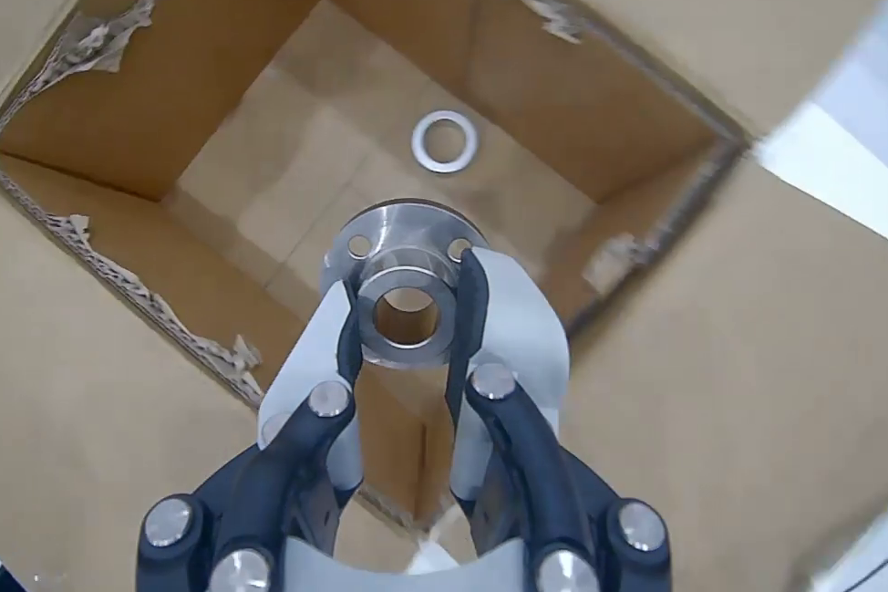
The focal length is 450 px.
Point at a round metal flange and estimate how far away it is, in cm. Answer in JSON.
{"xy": [400, 248], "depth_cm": 12.6}
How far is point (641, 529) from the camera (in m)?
0.07
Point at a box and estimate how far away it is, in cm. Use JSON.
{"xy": [190, 31], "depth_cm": 28.4}
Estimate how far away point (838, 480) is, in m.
0.16
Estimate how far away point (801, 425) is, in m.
0.17
